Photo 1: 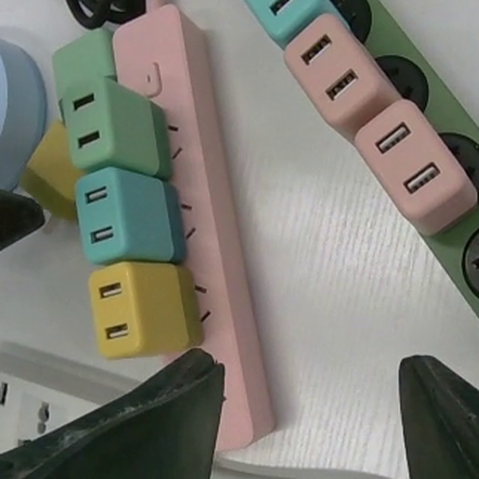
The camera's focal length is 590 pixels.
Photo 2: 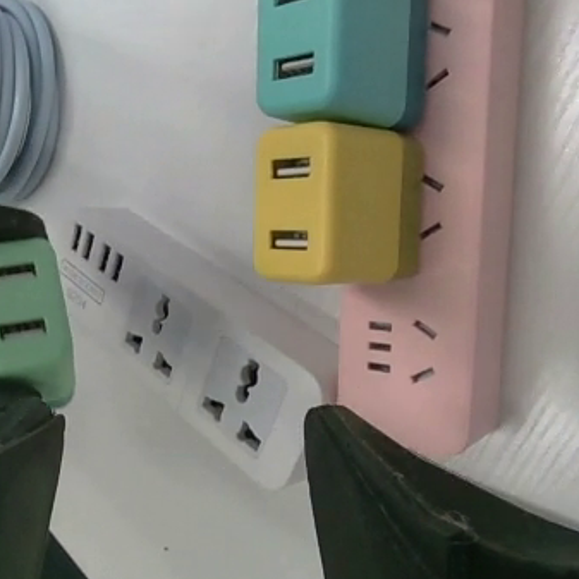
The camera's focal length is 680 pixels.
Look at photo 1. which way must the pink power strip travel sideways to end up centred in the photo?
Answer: Right.
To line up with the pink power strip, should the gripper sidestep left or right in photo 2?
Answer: Right.
